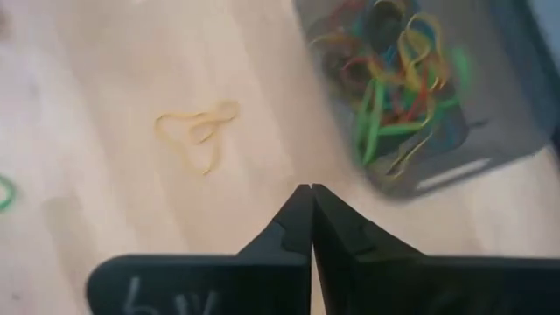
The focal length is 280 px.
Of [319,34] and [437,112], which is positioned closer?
[437,112]

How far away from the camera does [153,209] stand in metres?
0.306

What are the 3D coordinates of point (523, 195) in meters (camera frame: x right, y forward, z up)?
(0.244, 0.279, -0.039)

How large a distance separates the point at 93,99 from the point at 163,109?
3.20 inches

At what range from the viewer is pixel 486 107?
269mm

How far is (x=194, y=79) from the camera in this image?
304 millimetres

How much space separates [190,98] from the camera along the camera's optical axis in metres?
0.304

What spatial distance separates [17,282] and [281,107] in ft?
1.160

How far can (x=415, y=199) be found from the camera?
28.7 centimetres

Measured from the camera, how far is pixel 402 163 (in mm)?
279

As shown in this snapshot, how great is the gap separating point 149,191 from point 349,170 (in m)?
0.215

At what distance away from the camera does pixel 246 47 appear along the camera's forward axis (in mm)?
300

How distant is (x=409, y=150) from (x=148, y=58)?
0.950ft

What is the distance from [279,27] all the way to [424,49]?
0.473 ft

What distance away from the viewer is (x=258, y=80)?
29.9cm

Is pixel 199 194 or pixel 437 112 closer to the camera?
pixel 437 112

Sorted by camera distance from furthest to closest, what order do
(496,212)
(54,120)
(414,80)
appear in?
1. (54,120)
2. (496,212)
3. (414,80)

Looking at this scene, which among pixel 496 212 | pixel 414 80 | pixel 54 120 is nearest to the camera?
pixel 414 80

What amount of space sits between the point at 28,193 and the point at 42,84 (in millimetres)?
124

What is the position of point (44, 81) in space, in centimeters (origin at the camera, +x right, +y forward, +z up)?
(-26.2, 31.5, 8.3)

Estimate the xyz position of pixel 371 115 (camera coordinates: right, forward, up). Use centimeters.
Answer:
(8.7, 26.5, 3.8)

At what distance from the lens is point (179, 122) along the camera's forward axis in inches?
11.99

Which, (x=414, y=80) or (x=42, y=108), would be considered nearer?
(x=414, y=80)
